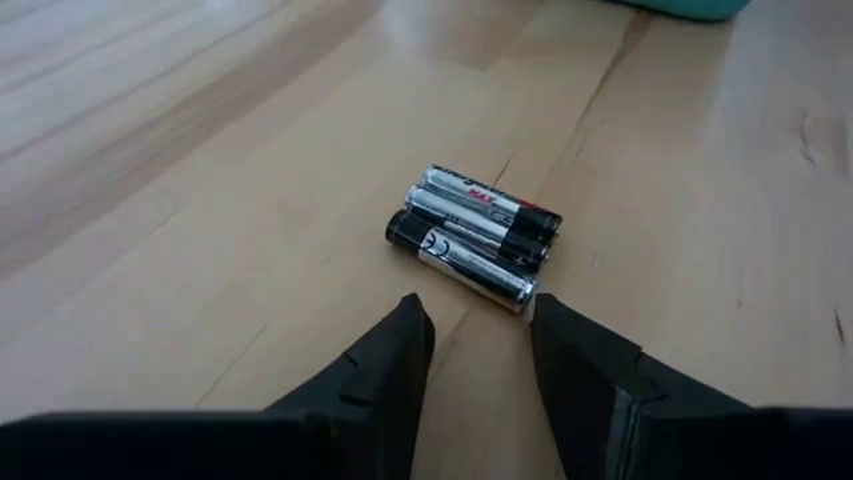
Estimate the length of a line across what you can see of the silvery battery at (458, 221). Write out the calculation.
True size ≈ 3.9 cm
Endpoints: (407, 196), (542, 263)
Size in pixels = √((542 − 407)² + (263 − 196)²) = 151 px
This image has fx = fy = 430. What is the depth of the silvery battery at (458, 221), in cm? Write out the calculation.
Depth = focal length × true size / size in pixels = 430 × 3.9 / 151 = 11.1 cm
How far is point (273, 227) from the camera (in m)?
0.121
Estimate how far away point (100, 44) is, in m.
0.174
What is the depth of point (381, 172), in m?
0.129
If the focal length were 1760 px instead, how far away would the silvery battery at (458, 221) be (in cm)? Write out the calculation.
Depth = focal length × true size / size in pixels = 1760 × 3.9 / 151 = 45.5 cm
